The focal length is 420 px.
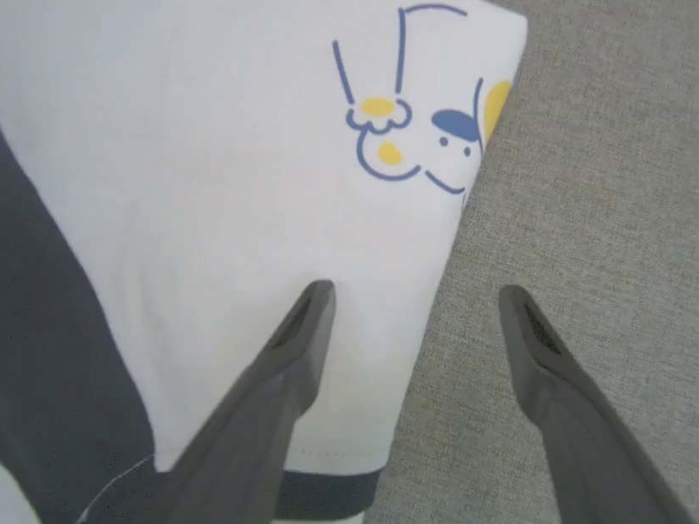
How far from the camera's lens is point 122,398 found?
0.136m

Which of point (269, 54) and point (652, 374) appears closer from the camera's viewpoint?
point (652, 374)

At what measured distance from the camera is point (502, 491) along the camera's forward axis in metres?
0.127

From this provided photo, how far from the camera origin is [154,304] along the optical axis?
0.142 metres

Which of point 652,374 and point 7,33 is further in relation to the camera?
point 7,33

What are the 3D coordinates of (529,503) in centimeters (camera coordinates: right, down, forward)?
(5.7, 7.7, 12.5)

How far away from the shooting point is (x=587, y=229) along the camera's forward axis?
135mm

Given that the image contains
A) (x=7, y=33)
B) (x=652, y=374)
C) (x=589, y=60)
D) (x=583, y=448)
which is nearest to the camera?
(x=583, y=448)

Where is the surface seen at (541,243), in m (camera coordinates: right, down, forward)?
(0.066, -0.006, 0.136)

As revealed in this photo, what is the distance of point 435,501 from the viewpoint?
13.0 centimetres

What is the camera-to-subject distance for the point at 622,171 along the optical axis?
137mm

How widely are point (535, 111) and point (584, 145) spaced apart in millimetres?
22

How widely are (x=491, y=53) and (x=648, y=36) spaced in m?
0.075

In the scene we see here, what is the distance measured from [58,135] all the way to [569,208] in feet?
0.610

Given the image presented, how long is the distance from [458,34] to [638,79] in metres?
0.076

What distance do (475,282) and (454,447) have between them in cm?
5.4

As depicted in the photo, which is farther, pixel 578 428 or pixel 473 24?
pixel 473 24

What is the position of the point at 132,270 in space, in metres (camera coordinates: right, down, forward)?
(-0.071, 0.003, 0.147)

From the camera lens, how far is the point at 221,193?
0.140 metres

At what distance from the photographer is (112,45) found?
6.41 inches

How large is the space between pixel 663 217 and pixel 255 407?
0.478 ft

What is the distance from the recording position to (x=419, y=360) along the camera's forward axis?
0.136m

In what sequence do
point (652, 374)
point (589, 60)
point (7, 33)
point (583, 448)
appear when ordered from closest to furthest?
point (583, 448) < point (652, 374) < point (589, 60) < point (7, 33)
